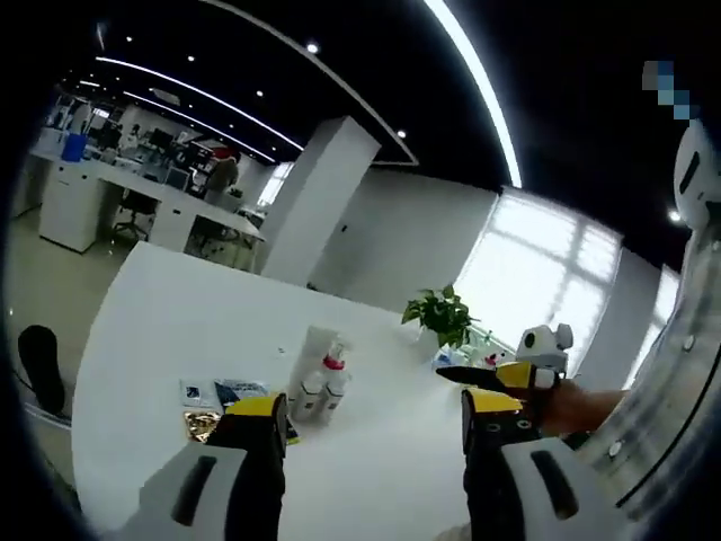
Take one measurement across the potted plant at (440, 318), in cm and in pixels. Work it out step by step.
Real size ≈ 26.8 cm
Edges: (421, 333), (462, 303)
Size in pixels = √((462 - 421)² + (333 - 303)²) = 51 px
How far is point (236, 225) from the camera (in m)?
2.08
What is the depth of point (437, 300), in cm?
133.4
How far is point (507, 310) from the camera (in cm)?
225.0
